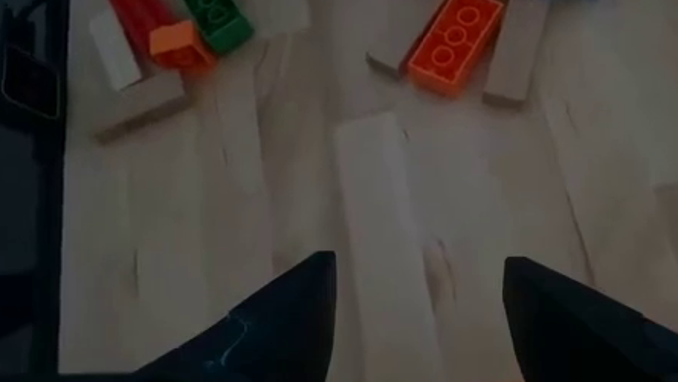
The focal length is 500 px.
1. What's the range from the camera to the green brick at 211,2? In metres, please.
0.360 metres
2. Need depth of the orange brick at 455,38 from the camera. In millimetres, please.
310 millimetres
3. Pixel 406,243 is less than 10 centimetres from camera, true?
no
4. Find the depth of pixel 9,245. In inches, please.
14.3 inches
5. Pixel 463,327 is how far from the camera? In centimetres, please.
27.5 centimetres
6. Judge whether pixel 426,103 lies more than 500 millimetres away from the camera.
no
